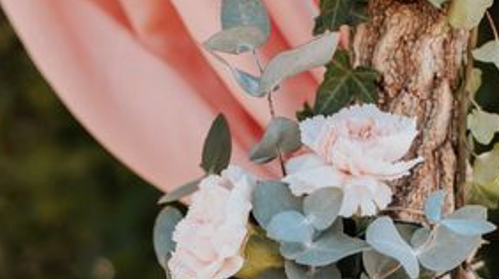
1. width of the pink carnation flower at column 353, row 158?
About 62 mm
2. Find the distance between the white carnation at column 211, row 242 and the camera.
About 914 mm
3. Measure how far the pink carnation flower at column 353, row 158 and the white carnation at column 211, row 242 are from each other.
About 74 mm
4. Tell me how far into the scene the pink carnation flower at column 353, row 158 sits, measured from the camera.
About 912 mm
